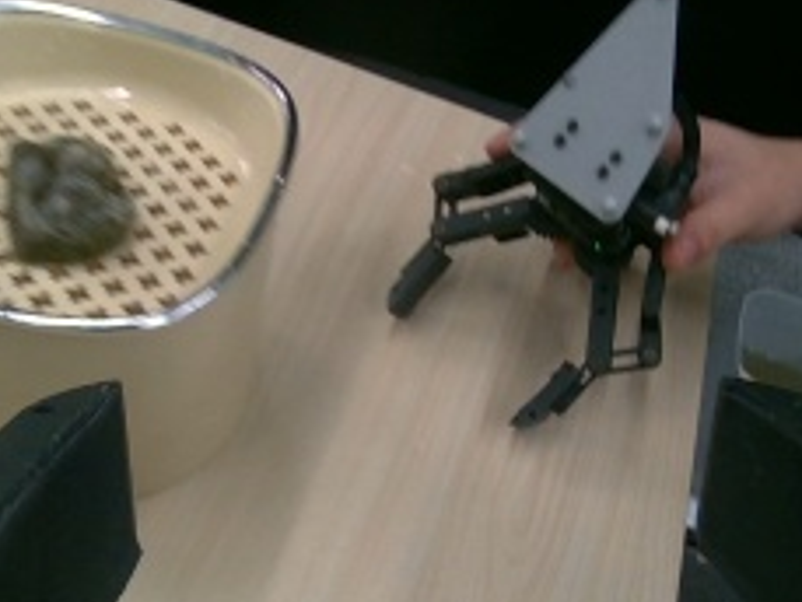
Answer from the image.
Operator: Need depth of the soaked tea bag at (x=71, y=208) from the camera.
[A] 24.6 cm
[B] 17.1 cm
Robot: A
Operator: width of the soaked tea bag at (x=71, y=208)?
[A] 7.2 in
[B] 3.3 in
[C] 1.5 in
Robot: C
